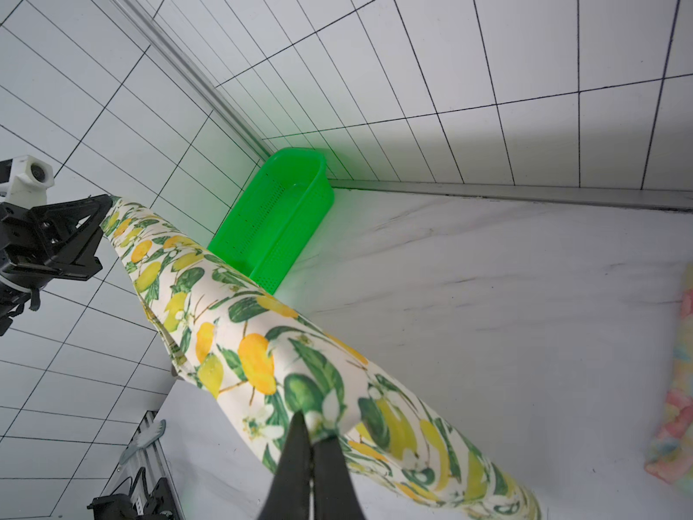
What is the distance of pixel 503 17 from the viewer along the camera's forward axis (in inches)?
12.04

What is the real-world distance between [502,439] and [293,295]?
416mm

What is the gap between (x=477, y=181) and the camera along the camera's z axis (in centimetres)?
50.4

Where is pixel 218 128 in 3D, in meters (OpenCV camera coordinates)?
(-0.340, -0.323, 0.725)

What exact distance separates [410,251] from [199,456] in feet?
1.83

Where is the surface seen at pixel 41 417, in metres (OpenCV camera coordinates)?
(-0.667, 0.322, 0.557)

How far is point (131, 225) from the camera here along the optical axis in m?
0.24

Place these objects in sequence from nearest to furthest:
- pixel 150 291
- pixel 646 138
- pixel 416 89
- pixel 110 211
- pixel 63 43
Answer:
pixel 150 291 → pixel 110 211 → pixel 646 138 → pixel 416 89 → pixel 63 43

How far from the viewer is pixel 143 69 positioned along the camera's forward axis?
22.94 inches

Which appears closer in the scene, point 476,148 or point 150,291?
point 150,291

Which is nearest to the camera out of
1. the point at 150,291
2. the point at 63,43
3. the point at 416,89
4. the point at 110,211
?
the point at 150,291

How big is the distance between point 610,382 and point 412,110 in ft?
1.25

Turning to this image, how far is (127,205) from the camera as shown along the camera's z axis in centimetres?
28.5

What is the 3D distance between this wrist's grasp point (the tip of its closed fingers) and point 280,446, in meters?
0.01

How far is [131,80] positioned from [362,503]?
0.84m

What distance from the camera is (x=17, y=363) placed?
1.684 ft

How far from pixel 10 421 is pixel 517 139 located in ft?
3.39

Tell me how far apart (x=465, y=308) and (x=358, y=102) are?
344mm

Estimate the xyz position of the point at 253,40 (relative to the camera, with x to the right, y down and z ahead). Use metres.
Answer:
(-0.161, -0.351, 0.476)

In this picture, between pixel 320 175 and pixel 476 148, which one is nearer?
pixel 476 148

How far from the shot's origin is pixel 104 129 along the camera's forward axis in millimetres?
550

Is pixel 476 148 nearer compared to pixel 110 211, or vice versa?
pixel 110 211

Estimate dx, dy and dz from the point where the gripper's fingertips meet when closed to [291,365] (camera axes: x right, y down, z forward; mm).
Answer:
(-6, -17, 1)

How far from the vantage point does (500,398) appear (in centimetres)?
36.2

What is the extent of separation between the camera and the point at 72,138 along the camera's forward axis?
51.4 centimetres

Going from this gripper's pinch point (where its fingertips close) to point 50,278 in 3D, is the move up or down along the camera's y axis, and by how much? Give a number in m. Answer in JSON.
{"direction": "up", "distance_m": 0.030}

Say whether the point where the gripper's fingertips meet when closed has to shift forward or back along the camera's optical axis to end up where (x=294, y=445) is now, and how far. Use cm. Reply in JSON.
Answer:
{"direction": "back", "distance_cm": 1.9}
